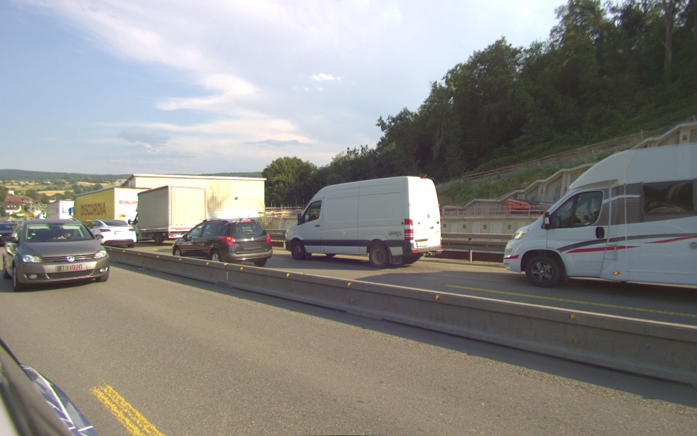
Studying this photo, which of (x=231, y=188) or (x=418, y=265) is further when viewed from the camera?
(x=231, y=188)

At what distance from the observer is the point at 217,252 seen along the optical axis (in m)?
10.5

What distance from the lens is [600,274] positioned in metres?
6.99

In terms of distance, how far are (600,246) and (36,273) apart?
471 inches

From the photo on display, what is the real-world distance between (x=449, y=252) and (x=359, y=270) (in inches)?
180

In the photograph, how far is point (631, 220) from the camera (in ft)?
21.7

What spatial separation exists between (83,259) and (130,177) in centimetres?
5795

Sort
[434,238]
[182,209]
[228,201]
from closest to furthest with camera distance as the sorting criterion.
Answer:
[434,238] < [182,209] < [228,201]

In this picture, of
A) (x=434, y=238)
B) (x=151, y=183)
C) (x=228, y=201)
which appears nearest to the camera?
(x=434, y=238)

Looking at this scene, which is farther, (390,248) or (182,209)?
(182,209)

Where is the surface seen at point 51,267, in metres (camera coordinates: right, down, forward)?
(-6.76, 1.14, 8.38)

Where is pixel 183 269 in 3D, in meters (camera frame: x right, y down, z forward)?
(-4.24, 1.36, 9.60)

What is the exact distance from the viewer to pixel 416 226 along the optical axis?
400 inches

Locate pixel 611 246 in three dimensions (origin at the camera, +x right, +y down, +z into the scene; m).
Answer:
(5.08, 0.55, 6.86)

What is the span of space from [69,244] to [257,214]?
68.1m

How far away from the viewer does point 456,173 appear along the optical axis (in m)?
77.3

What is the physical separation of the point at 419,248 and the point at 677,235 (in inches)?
213

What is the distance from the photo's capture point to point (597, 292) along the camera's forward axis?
22.9 ft

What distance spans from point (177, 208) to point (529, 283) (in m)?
18.7

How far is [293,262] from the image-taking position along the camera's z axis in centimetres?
1296

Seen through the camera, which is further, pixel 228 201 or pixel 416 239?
pixel 228 201

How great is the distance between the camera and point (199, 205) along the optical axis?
2171cm

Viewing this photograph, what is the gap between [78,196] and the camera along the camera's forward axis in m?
35.0
